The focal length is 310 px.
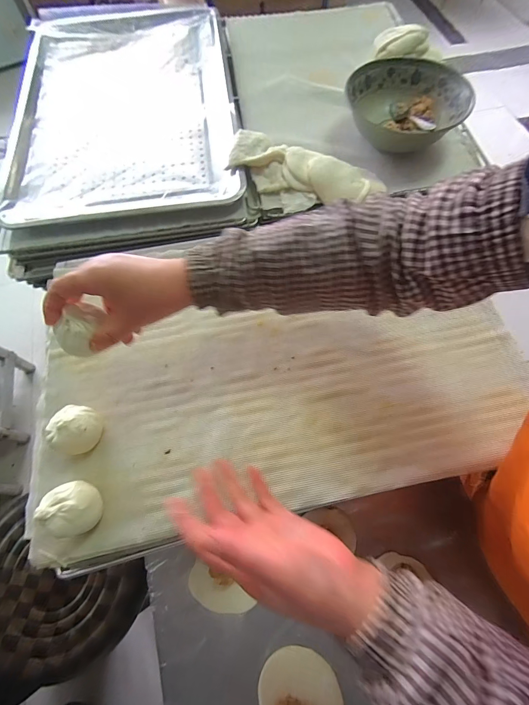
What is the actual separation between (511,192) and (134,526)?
1.402ft

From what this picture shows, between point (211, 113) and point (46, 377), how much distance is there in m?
0.550

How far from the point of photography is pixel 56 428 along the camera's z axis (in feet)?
1.043

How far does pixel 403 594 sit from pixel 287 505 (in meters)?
0.137

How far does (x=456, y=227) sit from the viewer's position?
23.0 cm

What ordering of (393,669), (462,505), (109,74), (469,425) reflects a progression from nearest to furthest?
(393,669) → (469,425) → (462,505) → (109,74)

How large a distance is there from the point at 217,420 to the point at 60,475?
186 millimetres

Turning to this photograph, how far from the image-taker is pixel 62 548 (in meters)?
0.305

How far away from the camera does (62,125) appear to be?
24.23 inches

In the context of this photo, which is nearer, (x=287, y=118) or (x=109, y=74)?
(x=287, y=118)

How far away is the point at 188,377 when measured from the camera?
384 mm

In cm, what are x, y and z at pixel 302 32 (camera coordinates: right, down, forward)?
(8.3, -67.1, 71.1)

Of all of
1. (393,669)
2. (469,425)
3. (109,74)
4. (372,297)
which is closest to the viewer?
(393,669)

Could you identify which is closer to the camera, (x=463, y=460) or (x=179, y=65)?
(x=463, y=460)

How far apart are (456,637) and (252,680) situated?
0.346 m

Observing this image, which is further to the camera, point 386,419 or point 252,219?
point 252,219

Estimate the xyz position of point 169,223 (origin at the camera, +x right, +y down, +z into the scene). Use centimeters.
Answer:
(-14.7, -19.7, 49.8)

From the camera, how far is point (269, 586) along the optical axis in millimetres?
182

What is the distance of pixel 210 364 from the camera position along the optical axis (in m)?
0.390

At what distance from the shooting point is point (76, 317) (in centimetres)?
29.4

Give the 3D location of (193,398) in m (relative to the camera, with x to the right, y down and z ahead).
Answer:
(-0.087, 0.060, 0.372)

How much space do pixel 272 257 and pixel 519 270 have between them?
0.187 metres

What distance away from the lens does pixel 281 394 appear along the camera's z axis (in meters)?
0.368
